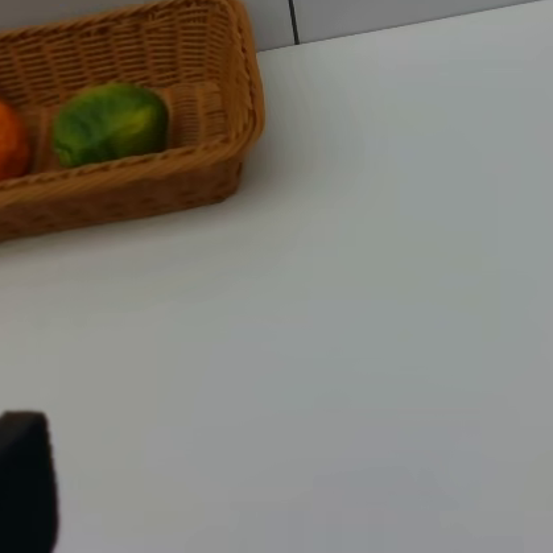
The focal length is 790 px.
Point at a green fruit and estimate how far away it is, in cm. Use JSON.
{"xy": [108, 123], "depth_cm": 52.8}
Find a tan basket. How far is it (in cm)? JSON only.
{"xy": [185, 48], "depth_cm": 63.7}
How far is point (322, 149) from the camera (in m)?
0.587
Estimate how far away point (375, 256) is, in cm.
50.5
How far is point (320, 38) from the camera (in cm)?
69.0
